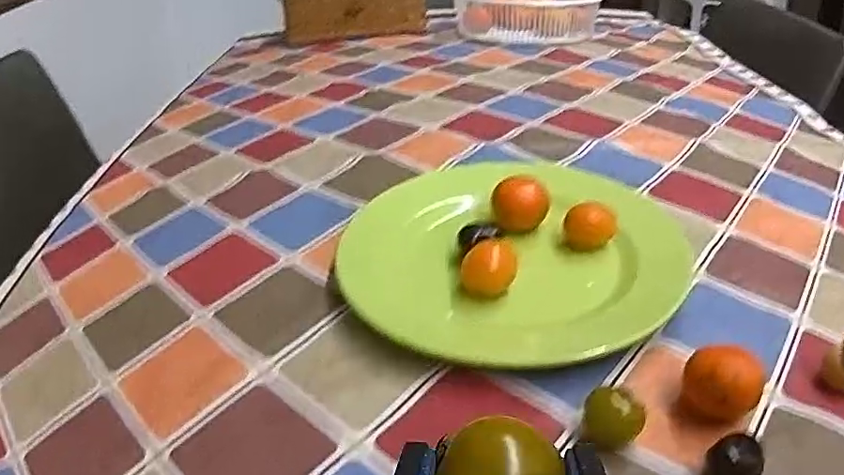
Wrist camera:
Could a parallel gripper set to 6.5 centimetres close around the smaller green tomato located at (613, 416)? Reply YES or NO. YES
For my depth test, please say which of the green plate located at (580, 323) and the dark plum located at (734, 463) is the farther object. The green plate
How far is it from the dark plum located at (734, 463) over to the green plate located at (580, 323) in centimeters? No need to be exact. 12 centimetres
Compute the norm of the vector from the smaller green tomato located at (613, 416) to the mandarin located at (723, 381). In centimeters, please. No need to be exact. 5 centimetres
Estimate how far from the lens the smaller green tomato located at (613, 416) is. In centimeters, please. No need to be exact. 25 centimetres
